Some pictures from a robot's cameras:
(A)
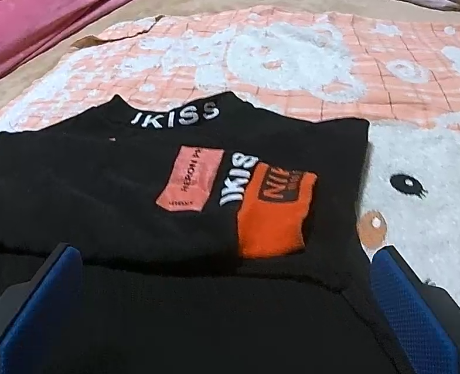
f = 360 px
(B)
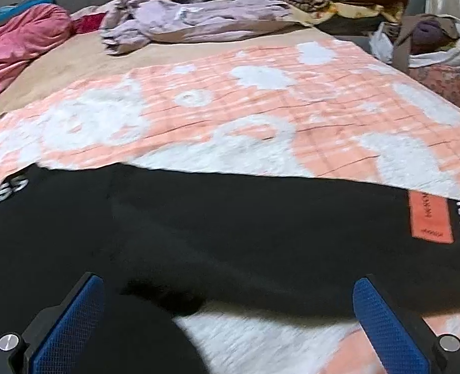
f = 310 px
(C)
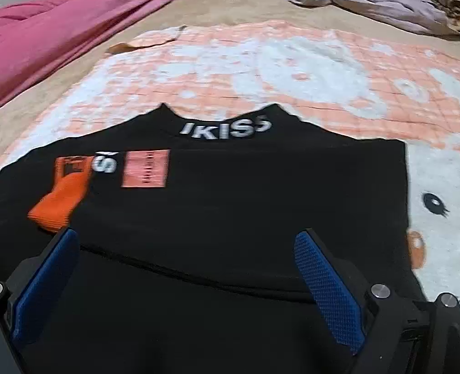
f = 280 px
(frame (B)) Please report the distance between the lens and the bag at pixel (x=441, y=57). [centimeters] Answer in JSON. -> {"value_cm": 101.6}
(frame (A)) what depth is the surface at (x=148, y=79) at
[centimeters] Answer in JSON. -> {"value_cm": 47.0}
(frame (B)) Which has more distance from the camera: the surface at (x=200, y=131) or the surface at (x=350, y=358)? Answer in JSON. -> {"value": "surface at (x=200, y=131)"}
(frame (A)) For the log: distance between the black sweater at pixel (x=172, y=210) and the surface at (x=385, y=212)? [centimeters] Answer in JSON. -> {"value_cm": 17.0}
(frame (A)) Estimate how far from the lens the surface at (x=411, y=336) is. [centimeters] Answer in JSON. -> {"value_cm": 8.4}
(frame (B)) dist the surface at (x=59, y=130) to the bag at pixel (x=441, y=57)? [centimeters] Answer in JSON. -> {"value_cm": 140.7}
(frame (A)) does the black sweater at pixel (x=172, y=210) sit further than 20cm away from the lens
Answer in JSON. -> {"value": true}
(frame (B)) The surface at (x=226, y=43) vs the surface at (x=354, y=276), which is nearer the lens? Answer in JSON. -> {"value": "surface at (x=354, y=276)"}
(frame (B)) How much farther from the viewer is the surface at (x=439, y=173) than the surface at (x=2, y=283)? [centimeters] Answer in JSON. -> {"value_cm": 5.9}
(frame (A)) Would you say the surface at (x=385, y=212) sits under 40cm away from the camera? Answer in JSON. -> {"value": true}
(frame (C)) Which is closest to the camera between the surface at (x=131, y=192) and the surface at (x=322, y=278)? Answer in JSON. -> {"value": "surface at (x=322, y=278)"}
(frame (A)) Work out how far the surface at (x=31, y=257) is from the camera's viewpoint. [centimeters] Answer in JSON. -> {"value_cm": 26.0}
